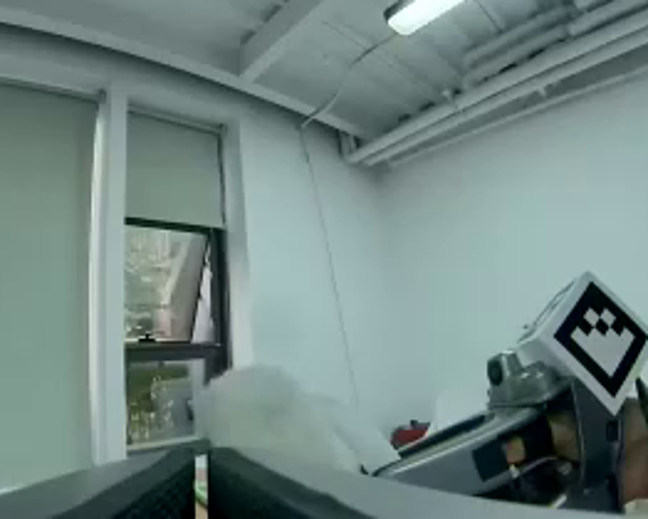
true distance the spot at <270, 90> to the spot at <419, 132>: 1.1 metres
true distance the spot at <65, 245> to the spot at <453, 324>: 2.6 metres
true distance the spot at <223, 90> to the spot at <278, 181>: 0.7 metres
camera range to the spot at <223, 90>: 2.2 metres
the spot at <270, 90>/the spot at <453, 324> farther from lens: the spot at <453, 324>
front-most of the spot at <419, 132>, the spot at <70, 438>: the spot at <70, 438>
